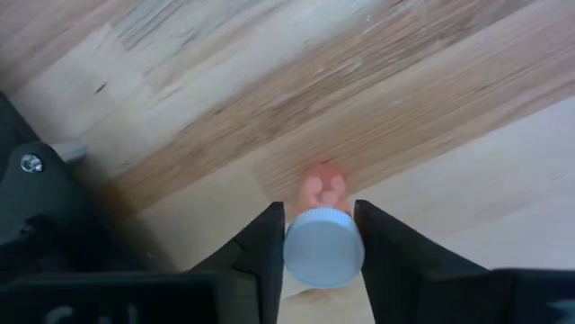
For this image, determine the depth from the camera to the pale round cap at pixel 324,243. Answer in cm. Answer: 9 cm from the camera.
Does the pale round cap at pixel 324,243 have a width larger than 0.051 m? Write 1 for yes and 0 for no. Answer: 0
